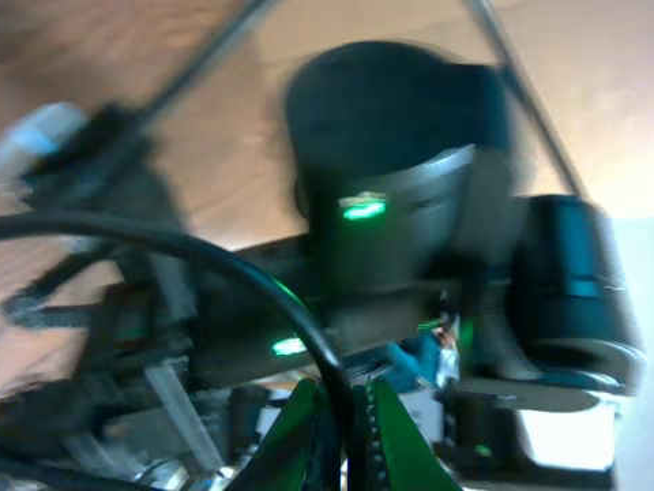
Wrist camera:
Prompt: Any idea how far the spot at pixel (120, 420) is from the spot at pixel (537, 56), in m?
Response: Estimated: 0.801 m.

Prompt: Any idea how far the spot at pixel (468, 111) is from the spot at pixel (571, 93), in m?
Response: Estimated: 0.752 m.

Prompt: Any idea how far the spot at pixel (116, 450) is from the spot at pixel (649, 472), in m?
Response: Estimated: 5.762 m.

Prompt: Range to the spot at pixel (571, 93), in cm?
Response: I'd say 72.8 cm.

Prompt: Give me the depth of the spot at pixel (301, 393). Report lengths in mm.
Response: Estimated at 84 mm.

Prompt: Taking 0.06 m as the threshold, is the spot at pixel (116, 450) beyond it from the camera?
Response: yes

